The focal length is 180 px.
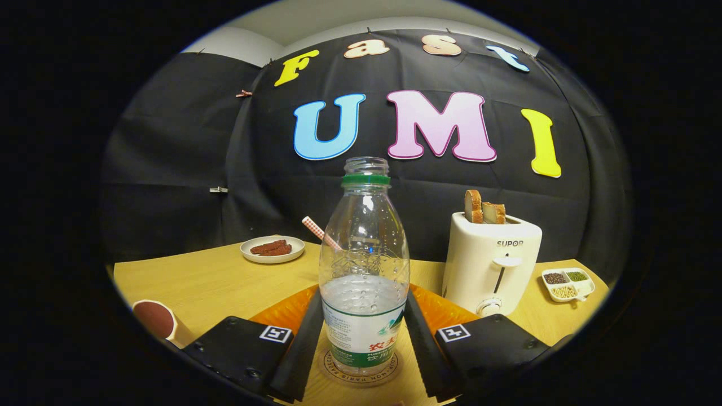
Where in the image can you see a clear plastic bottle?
[364, 271]

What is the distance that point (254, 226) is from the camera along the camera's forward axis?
87.7 cm

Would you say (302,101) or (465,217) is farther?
(302,101)

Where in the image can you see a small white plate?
[272,249]

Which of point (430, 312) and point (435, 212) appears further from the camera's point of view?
point (435, 212)

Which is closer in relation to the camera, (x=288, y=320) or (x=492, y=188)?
(x=288, y=320)

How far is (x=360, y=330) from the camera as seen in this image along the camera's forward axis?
94 mm

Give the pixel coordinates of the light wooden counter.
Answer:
[214, 282]

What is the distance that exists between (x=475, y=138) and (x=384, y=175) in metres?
0.542

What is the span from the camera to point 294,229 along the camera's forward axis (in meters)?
0.769

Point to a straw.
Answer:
[318, 231]

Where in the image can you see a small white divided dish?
[568, 283]

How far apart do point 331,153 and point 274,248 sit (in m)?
0.435

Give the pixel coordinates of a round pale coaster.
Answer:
[361, 380]

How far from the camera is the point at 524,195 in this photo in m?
0.421

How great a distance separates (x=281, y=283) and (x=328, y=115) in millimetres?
697

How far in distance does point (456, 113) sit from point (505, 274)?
1.858 feet

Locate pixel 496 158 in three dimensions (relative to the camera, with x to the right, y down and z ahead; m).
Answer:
(0.408, -0.184, 0.448)

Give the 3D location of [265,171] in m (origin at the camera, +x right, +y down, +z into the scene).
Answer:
(-0.499, -0.227, 0.817)

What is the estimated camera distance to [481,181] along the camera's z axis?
47.7 centimetres

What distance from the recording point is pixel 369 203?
0.353ft

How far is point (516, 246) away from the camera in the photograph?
16.3 centimetres

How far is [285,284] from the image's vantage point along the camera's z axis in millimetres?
321
